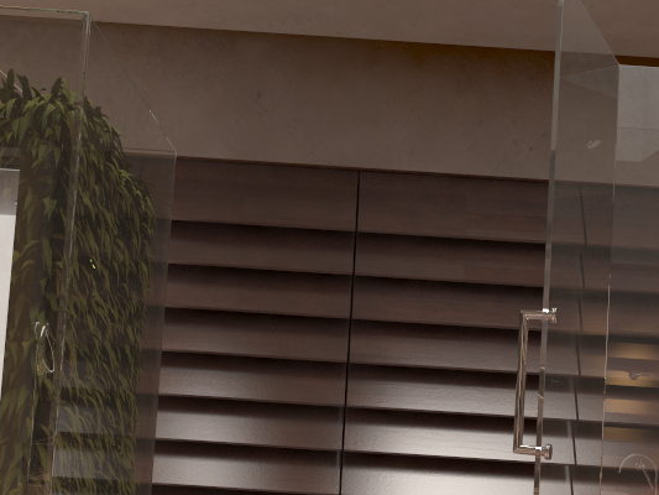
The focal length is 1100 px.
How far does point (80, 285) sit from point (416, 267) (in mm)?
2504

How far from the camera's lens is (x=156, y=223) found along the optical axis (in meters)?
3.44

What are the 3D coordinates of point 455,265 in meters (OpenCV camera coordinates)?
(0.55, 0.08, 4.77)

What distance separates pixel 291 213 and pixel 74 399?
2.44m

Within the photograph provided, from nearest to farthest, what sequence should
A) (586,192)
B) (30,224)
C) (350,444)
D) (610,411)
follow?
1. (30,224)
2. (586,192)
3. (610,411)
4. (350,444)

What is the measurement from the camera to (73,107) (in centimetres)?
234

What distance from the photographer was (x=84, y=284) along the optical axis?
8.07ft

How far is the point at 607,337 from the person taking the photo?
3694 millimetres

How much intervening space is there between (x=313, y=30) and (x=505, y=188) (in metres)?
1.11

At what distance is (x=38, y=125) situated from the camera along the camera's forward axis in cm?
233

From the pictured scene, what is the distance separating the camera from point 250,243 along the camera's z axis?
480 centimetres

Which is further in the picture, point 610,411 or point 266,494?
point 266,494

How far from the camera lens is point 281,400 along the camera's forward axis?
183 inches

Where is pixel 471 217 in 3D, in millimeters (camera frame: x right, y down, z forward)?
(622, -131, 4810)

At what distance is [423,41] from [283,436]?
1.77m

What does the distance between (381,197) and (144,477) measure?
6.11ft

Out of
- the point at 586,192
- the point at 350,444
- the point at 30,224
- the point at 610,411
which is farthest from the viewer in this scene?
the point at 350,444

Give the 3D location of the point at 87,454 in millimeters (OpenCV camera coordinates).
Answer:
(-577, 493, 2588)

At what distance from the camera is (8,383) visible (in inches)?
89.2

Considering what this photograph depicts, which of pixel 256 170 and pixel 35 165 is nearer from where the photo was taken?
pixel 35 165

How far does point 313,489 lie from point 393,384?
0.57 m

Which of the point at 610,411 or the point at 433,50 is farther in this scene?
the point at 433,50

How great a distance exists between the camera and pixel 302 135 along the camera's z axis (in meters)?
4.88
